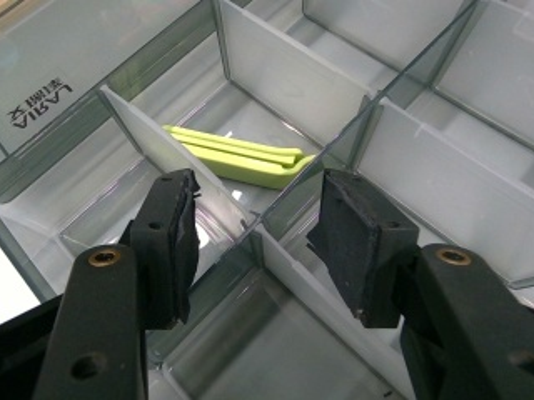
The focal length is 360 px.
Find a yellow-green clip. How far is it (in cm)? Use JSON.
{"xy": [264, 165], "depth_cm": 12.3}
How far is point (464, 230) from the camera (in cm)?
11.1
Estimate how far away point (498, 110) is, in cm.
13.0
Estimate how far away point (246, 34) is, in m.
0.120
